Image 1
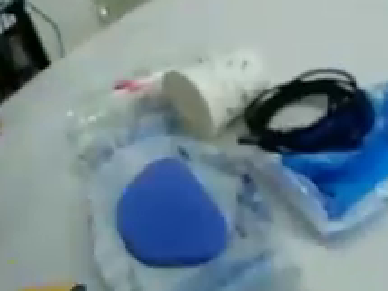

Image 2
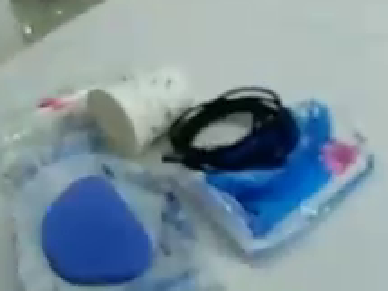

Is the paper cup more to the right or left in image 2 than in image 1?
left
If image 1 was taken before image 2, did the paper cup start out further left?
no
